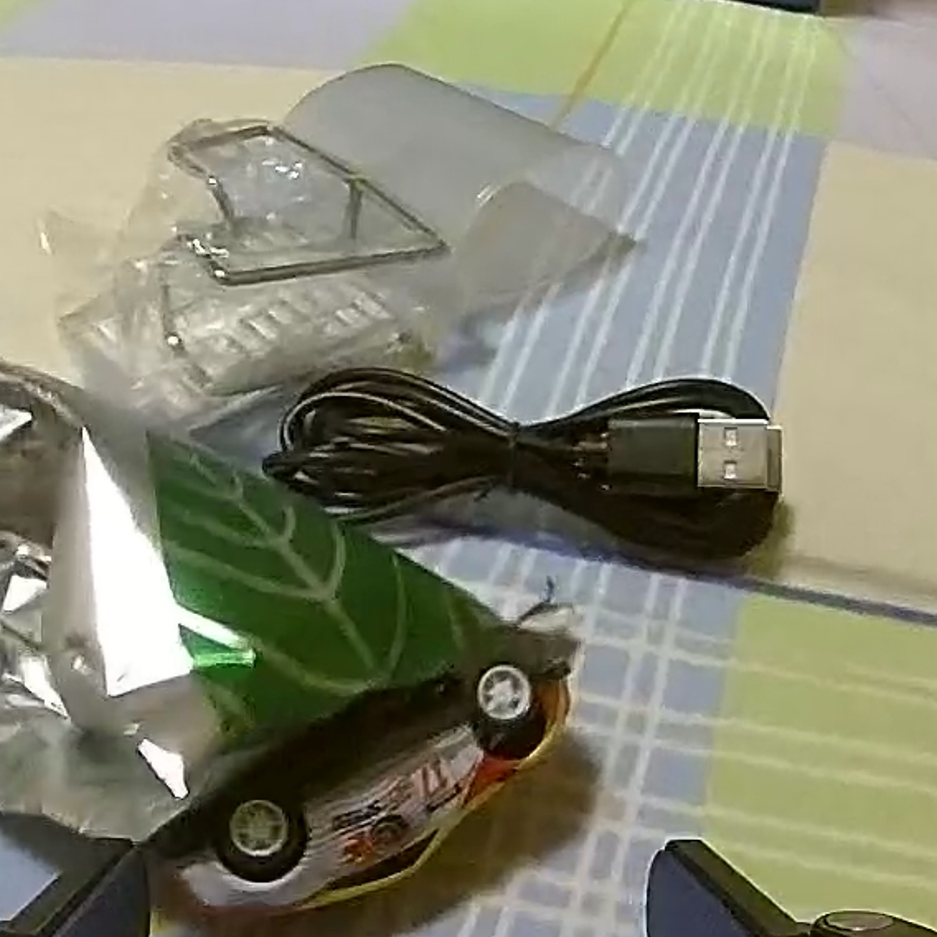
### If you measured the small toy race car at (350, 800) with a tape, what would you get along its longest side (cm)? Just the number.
6.1

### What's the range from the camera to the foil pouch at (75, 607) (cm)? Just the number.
17.5

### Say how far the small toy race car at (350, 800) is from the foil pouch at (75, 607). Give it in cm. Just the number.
5.0

